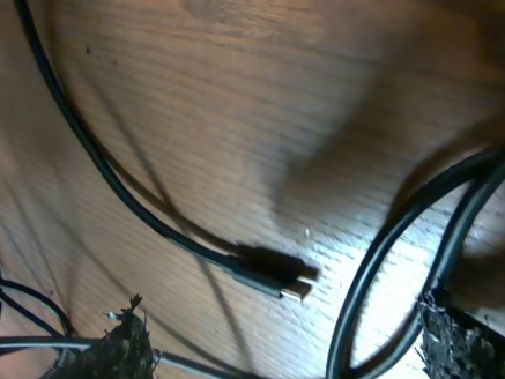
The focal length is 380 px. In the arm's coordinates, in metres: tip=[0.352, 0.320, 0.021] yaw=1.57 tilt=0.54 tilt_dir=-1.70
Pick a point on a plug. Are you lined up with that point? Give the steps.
Plug: pixel (286, 282)
Going straight down, the gripper lands at: (324, 286)
Error right in the picture ≈ -0.014 m
Error up in the picture ≈ -0.003 m
Picture right, in the arm's axes = (cos(yaw), sin(yaw)) = (cos(1.57), sin(1.57)) = (0.001, 1.000)
Picture up, in the arm's axes = (-sin(yaw), cos(yaw)) = (-1.000, 0.001)
Move = error right × picture right + error up × picture up = -0.014 × (0.001, 1.000) + (-0.003) × (-1.000, 0.001) = (0.003, -0.014) m
Target = tip + move = (0.352, 0.320) + (0.003, -0.014) = (0.355, 0.306) m
Length of the move = √(0.003² + (-0.014)²) = 0.014 m
Lined up (within 0.02 m)? 0.014 < 0.02, so yes
